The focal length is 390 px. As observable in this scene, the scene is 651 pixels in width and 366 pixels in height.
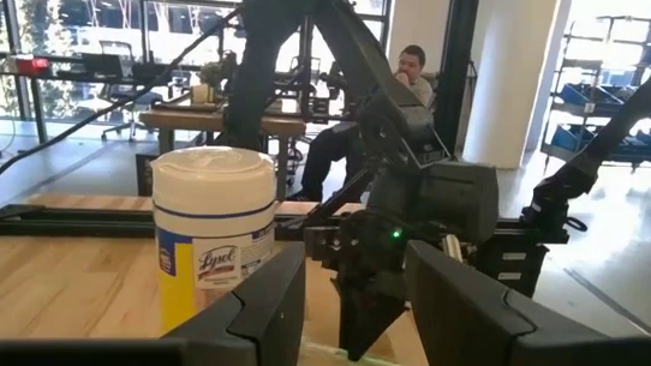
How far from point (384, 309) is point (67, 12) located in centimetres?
494.6

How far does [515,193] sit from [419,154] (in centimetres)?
358.0

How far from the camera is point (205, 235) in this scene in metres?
0.314

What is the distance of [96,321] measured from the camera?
0.444m

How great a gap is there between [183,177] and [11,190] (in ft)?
11.668

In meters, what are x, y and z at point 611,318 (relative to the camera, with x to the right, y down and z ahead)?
(1.464, 0.694, 1.971)

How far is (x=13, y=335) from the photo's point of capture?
413 mm

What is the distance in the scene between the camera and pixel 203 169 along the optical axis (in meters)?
0.314

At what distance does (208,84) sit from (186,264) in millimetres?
2046

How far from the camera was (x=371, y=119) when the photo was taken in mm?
403

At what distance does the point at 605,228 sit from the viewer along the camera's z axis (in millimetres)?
3135

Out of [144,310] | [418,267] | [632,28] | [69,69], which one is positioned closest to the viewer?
[418,267]

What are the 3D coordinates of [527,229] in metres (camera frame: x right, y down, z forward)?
(0.380, 0.088, 0.729)

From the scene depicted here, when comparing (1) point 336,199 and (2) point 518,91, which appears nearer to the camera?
(1) point 336,199

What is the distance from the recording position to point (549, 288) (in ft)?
7.246

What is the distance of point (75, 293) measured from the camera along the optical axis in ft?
1.604

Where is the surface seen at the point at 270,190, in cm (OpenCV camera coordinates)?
(-4.8, 0.6, 34.0)

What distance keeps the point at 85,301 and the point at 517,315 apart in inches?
21.25

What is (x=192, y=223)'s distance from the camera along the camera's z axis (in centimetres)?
31.0

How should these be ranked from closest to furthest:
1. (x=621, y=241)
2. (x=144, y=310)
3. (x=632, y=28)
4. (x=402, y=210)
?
(x=402, y=210) → (x=144, y=310) → (x=621, y=241) → (x=632, y=28)

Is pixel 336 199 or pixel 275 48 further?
pixel 336 199

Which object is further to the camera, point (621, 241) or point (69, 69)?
point (69, 69)

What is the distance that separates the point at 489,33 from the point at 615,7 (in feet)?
4.964
